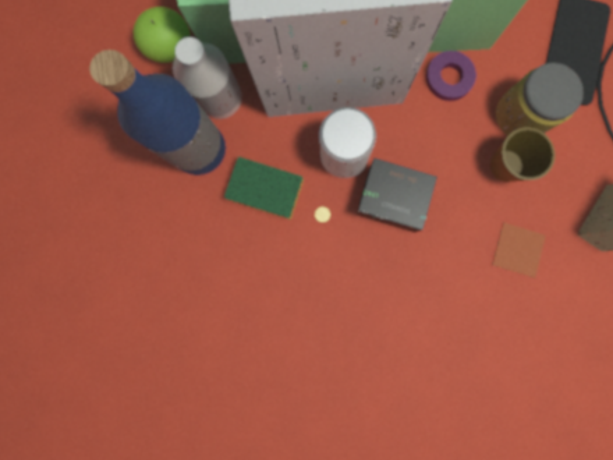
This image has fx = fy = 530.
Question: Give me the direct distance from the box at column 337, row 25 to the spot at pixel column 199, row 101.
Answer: about 25.1 cm

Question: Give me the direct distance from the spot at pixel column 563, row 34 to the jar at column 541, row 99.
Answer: about 19.0 cm

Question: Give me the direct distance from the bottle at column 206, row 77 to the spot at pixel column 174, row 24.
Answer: about 13.3 cm

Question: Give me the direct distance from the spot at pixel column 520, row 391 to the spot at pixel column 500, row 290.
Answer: about 13.3 cm

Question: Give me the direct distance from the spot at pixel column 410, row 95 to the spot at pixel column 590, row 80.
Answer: about 26.0 cm

